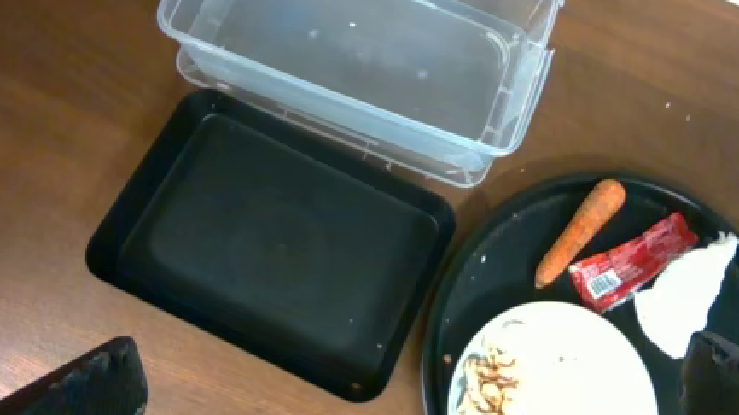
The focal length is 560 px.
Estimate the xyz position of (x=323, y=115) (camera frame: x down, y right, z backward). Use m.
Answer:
(-0.085, -0.041, -0.508)

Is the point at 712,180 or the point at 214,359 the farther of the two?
the point at 712,180

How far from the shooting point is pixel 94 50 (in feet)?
1.829

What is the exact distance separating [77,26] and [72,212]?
0.190 m

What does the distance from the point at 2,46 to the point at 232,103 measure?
0.233m

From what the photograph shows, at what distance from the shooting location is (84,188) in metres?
0.526

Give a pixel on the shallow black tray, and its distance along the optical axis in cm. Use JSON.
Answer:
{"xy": [282, 246], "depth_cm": 51.8}

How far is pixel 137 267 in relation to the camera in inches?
20.09

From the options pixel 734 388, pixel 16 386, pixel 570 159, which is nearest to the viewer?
pixel 734 388

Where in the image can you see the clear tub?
[367,24]

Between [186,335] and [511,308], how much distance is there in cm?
28.7

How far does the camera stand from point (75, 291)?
1.657ft

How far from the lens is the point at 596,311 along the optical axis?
508 millimetres

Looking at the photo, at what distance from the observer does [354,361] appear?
0.497m

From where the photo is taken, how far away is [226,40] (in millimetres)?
560

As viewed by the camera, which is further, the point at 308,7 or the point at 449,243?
the point at 308,7

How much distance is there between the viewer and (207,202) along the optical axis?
525 millimetres

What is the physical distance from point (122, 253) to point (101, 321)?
59mm

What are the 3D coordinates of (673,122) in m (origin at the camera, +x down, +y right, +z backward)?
(-0.091, 0.327, -0.564)
